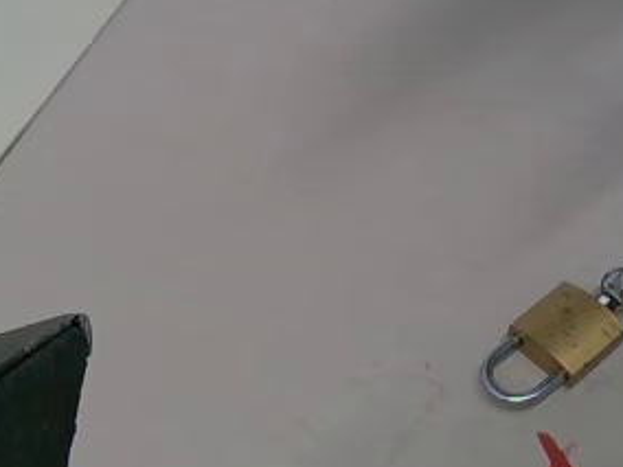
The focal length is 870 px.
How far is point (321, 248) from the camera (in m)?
0.259
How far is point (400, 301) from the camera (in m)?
0.244
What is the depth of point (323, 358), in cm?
23.6
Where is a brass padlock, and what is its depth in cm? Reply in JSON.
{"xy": [573, 327], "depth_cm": 22.6}
